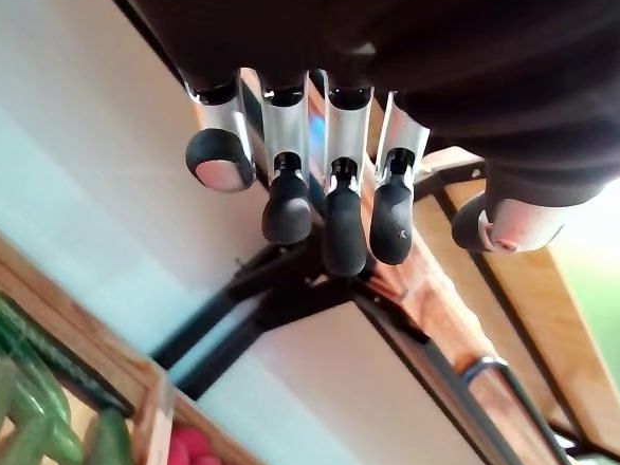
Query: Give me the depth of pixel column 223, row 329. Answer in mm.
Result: 614
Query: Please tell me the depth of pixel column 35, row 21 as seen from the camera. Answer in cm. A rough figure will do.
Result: 49
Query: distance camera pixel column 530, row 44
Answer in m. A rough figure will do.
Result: 0.04
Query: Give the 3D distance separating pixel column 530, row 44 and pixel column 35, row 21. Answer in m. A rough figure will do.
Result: 0.67
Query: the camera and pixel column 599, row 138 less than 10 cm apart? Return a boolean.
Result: True
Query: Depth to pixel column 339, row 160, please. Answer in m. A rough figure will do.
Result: 0.13
